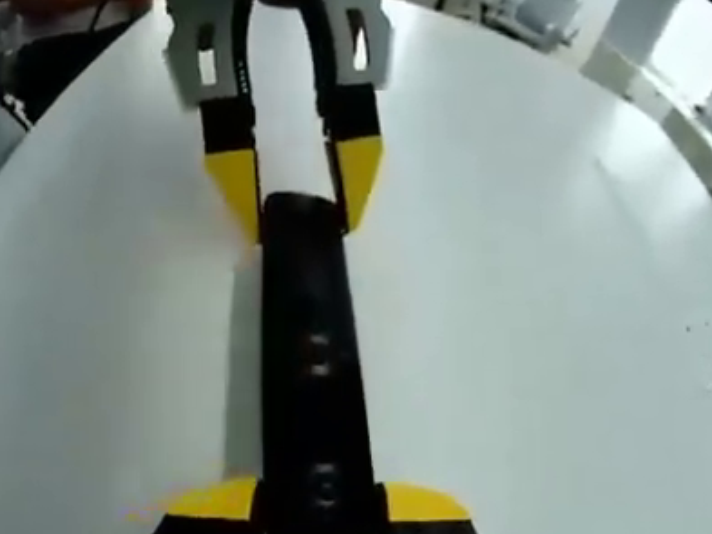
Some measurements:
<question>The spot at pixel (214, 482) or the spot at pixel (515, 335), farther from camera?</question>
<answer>the spot at pixel (515, 335)</answer>
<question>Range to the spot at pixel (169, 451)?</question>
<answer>0.127m</answer>
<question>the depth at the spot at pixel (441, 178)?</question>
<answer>0.272m</answer>
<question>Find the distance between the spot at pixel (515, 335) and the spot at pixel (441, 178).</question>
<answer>0.126m</answer>
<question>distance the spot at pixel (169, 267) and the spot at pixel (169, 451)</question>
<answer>0.091m</answer>
